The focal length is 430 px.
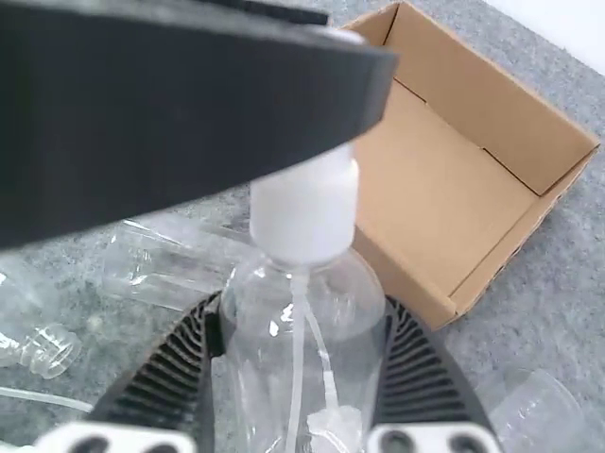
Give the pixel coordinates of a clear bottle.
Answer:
(284, 311)

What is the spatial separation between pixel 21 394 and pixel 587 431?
26.4 centimetres

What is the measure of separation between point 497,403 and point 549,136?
0.524 feet

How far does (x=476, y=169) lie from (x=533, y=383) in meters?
0.143

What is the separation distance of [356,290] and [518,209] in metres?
0.215

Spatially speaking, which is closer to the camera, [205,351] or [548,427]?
[205,351]

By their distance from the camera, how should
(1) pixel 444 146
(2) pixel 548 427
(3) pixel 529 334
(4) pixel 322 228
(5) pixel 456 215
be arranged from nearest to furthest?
(4) pixel 322 228 < (2) pixel 548 427 < (3) pixel 529 334 < (5) pixel 456 215 < (1) pixel 444 146

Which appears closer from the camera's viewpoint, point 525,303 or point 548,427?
point 548,427

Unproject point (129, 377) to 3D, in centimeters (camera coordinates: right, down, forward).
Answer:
(-3.8, 3.2, 9.0)

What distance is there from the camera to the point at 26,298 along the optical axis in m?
0.201

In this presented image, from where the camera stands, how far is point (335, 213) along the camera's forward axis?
94 mm

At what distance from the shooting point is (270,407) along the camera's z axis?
4.66 inches

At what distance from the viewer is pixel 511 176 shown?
0.976 feet

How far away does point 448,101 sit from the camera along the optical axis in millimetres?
303

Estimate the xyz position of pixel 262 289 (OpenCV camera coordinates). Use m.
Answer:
(-0.013, 0.016, 0.108)

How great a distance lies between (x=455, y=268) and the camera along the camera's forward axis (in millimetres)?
251

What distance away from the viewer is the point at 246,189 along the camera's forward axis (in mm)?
257

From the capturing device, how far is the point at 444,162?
29.5 cm
